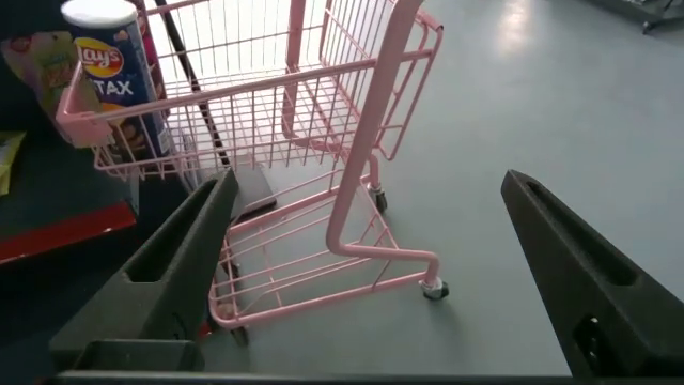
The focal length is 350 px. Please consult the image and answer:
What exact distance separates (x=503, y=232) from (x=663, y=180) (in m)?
0.769

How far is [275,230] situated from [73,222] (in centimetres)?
61.3

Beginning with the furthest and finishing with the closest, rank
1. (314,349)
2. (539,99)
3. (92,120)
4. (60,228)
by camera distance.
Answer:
(539,99), (314,349), (60,228), (92,120)

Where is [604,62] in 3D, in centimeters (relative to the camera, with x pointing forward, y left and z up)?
(199.4, -152.9, 75.6)

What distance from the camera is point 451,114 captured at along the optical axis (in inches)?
62.61

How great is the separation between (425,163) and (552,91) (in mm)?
913

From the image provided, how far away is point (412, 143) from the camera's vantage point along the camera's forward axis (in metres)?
1.468

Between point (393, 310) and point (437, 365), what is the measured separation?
0.179 m

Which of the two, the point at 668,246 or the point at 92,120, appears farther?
the point at 668,246

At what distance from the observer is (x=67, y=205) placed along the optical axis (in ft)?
1.918

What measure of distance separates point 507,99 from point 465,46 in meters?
0.577

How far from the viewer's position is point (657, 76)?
189.2 centimetres

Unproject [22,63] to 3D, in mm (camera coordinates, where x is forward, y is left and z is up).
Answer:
(597, 539, 223)

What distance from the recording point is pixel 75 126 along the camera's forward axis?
0.390m

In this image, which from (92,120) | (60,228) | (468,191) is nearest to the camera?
(92,120)

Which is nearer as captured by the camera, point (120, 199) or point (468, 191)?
point (120, 199)

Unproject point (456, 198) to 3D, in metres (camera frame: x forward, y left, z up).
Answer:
(1.287, -0.433, -0.018)

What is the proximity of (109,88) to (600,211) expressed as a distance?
1511 mm

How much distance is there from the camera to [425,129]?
152.4 centimetres

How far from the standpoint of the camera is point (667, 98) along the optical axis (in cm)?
175.1

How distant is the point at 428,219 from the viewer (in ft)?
4.019

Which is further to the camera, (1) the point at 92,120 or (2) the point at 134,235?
(2) the point at 134,235

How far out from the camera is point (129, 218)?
602 mm
